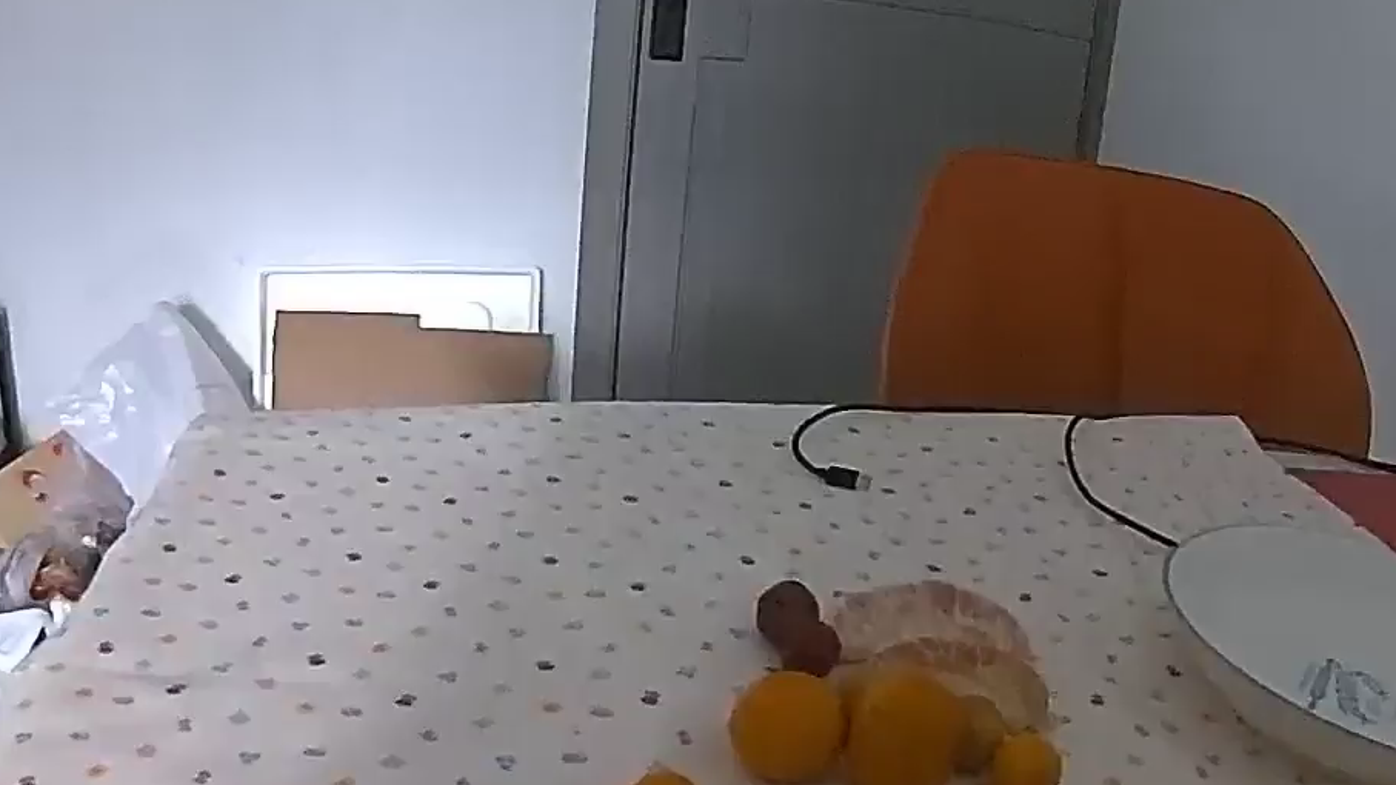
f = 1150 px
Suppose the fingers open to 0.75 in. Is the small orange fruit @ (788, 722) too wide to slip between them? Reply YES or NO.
YES
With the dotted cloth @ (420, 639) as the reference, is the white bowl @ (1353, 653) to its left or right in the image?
right
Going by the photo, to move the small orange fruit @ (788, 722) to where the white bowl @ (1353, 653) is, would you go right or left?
right
